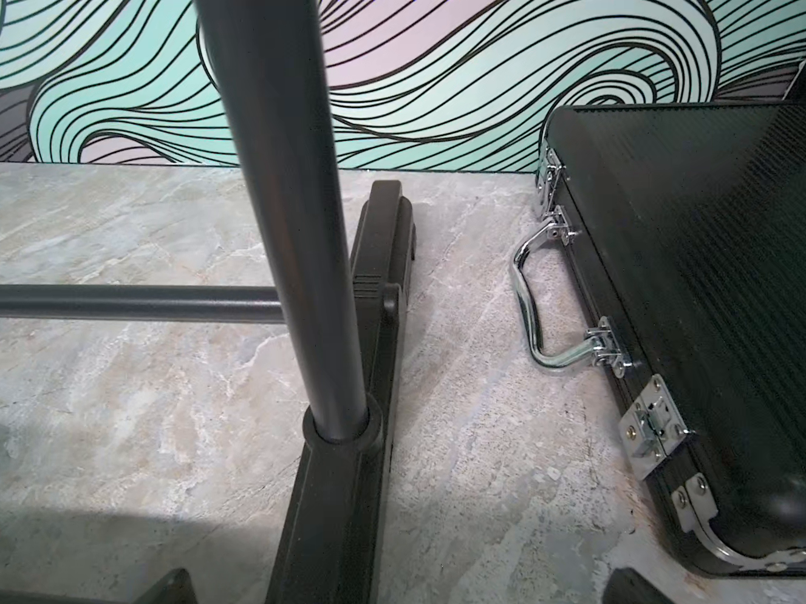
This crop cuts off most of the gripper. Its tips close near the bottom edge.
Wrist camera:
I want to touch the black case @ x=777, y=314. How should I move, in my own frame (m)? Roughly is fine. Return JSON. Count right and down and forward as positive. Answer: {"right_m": 0.17, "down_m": -0.02, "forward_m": 0.11}
